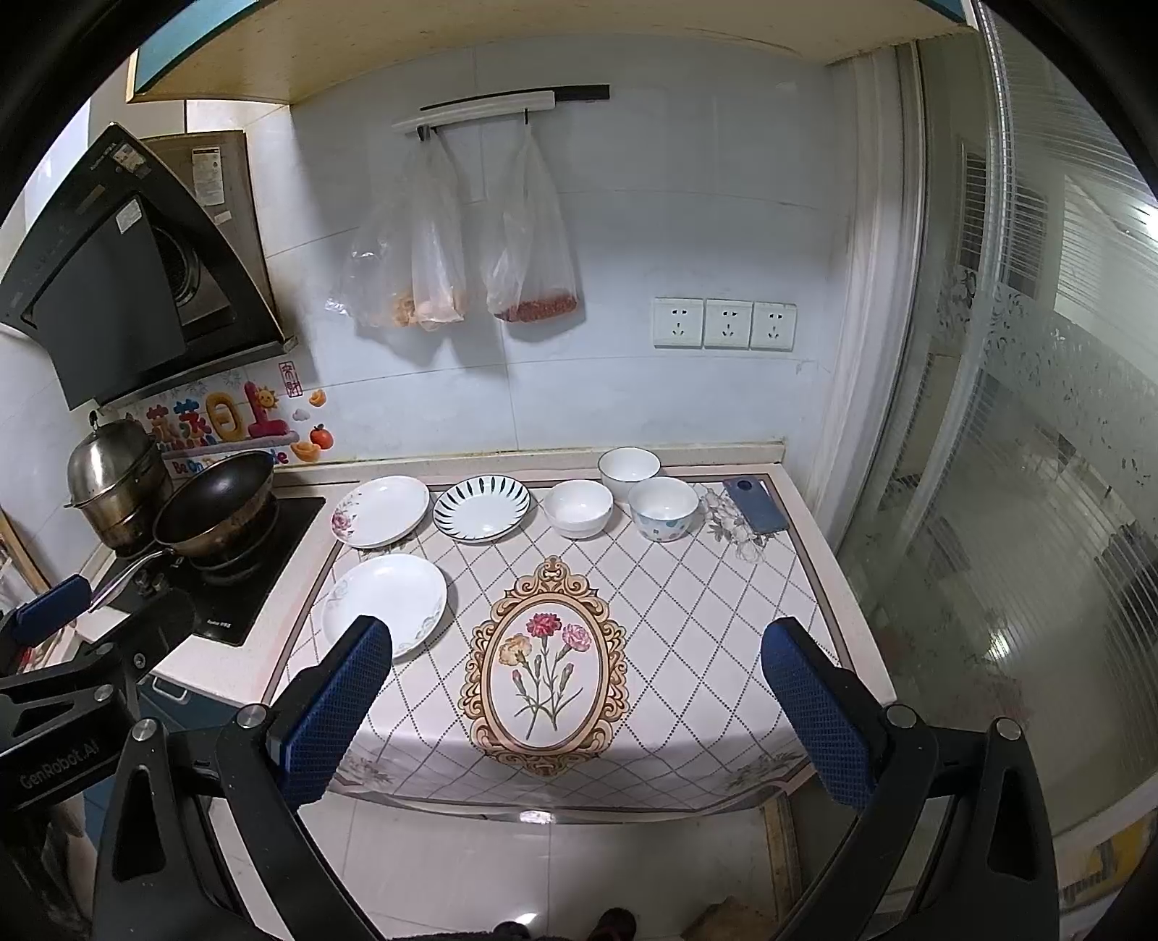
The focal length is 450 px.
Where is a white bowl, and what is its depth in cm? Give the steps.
Position in the image: (577, 507)
Endpoints: (543, 509), (611, 509)
Apparent size = 611 − 543 = 68 px
True size ≈ 11.5 cm
Distance = focal length × true size ÷ apparent size = 450 × 11.5 ÷ 68 = 76.1 cm
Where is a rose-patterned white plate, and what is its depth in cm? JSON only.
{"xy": [375, 514], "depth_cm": 82.9}
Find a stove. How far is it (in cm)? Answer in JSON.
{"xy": [226, 589], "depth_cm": 65.1}
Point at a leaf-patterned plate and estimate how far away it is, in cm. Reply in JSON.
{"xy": [480, 507], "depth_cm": 82.3}
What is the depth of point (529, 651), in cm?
58.0
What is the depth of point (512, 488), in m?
0.846
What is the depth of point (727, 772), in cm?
50.2
